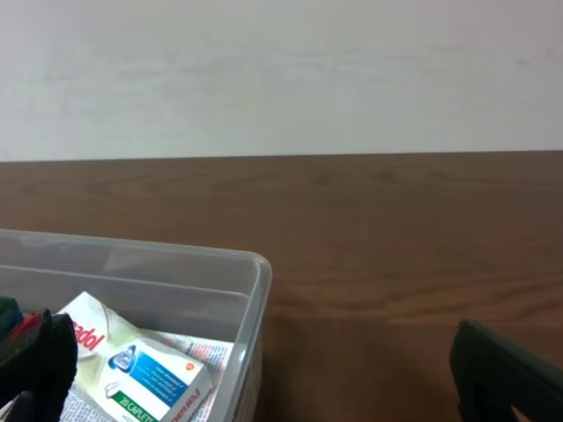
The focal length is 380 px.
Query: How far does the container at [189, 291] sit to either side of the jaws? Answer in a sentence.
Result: The side offset from the fingertips to the container at [189, 291] works out to 5.2 centimeters to the left.
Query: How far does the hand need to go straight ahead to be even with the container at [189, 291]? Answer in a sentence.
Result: Along the tool axis, the container at [189, 291] sits beyond the tool tip by 14.5 centimeters.
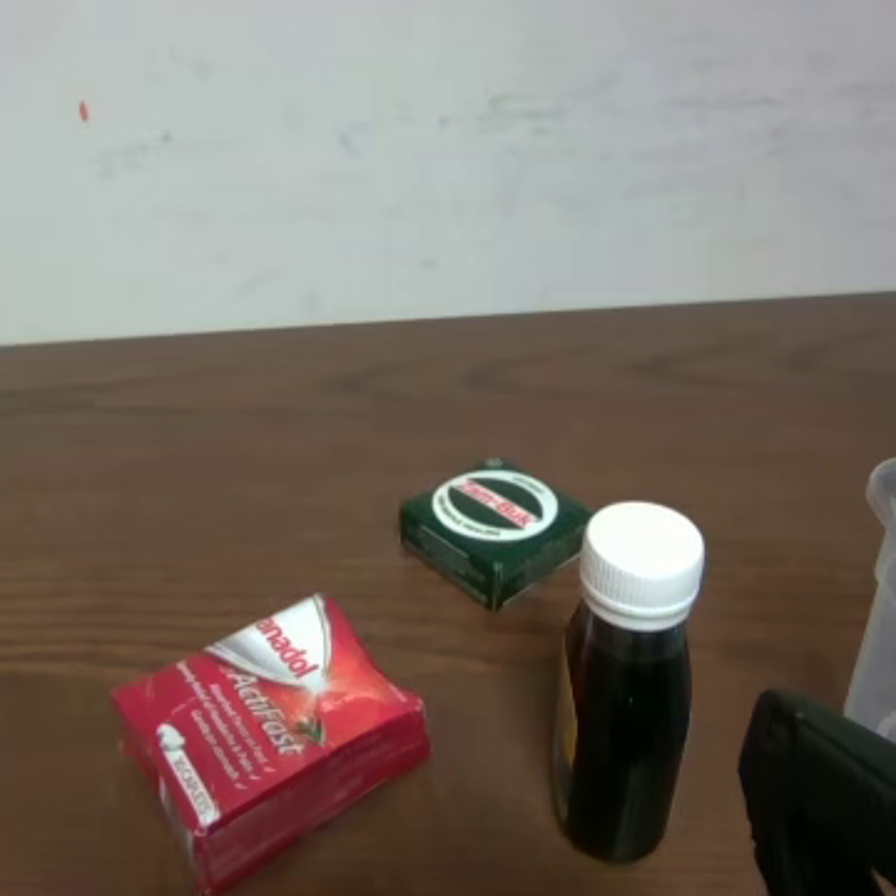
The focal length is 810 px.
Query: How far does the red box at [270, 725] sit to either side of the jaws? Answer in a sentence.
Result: The side offset from the fingertips to the red box at [270, 725] works out to 2.2 centimeters to the left.
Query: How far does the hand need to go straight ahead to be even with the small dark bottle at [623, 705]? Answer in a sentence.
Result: Along the tool axis, the small dark bottle at [623, 705] sits beyond the tool tip by 9.5 centimeters.
